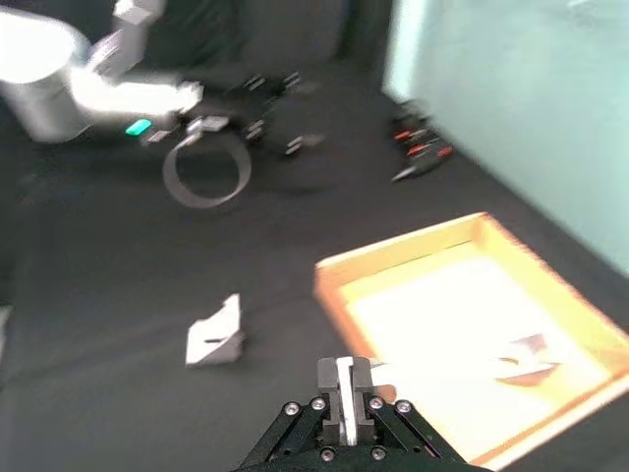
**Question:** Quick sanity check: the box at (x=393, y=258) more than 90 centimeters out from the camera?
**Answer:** no

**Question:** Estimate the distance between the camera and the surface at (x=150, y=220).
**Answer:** In this image, the depth of the surface at (x=150, y=220) is roughly 43.3 centimeters.

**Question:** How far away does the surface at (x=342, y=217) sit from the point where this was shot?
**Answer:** From where the picture was taken, the surface at (x=342, y=217) is about 46.3 centimeters away.

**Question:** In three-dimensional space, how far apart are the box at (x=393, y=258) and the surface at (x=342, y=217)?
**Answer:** The 3D distance between the box at (x=393, y=258) and the surface at (x=342, y=217) comes to 9.3 centimeters.

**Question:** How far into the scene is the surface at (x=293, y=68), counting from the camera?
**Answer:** Looking through the camera, the surface at (x=293, y=68) is about 80.6 centimeters away.

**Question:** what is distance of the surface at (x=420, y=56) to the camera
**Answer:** From the lens, the surface at (x=420, y=56) is about 105.4 centimeters away.

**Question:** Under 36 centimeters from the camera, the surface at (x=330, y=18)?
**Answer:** no

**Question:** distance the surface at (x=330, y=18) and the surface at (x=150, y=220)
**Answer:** From the surface at (x=330, y=18) to the surface at (x=150, y=220) it is 66.8 centimeters.

